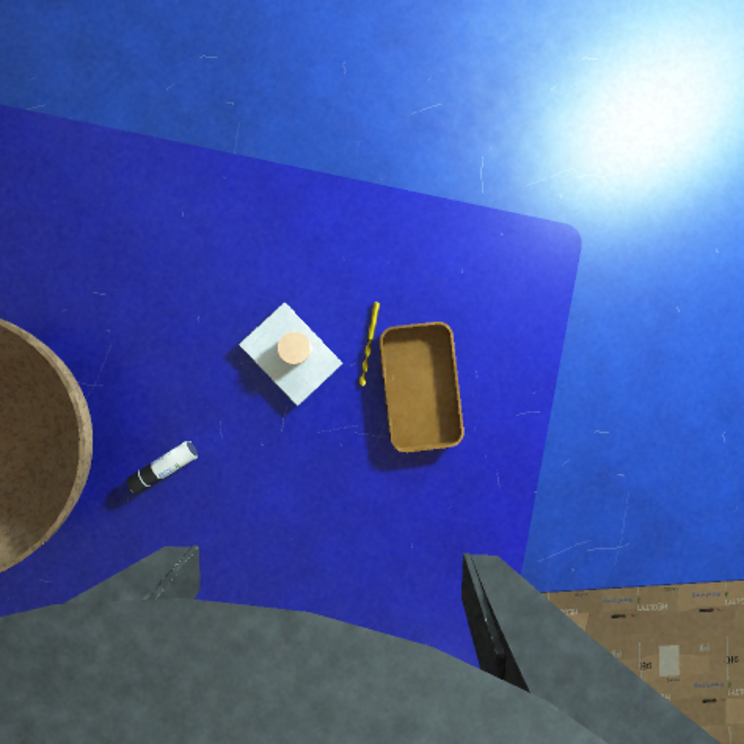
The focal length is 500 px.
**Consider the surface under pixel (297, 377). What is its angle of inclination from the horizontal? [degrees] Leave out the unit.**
0

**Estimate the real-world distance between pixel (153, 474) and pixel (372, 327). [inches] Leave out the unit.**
7.5

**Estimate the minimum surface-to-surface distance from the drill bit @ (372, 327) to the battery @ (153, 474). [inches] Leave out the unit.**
5.1

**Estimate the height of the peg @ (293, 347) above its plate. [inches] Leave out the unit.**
0.5

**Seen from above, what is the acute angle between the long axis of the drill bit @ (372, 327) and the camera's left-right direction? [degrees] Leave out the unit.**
80

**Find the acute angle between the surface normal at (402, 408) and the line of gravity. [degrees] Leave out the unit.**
0

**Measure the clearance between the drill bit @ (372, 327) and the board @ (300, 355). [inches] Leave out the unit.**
0.6

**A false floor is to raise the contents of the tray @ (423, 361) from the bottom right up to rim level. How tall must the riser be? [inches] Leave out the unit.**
0.5

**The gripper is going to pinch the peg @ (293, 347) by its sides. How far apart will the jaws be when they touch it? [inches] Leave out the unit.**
0.9

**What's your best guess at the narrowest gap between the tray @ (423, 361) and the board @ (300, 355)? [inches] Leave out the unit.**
1.1

